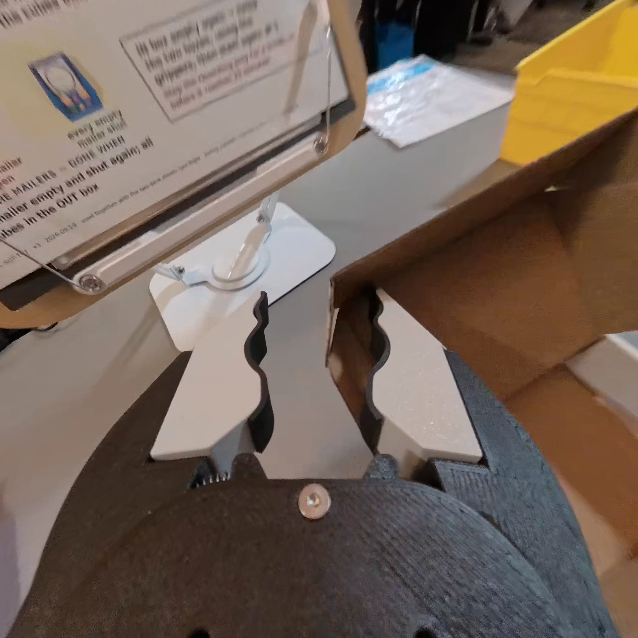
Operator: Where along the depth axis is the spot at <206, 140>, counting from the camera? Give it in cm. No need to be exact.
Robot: roughly 18 centimetres
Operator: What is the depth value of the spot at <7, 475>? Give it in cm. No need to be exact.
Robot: roughly 27 centimetres
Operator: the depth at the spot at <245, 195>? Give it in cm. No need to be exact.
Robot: roughly 19 centimetres
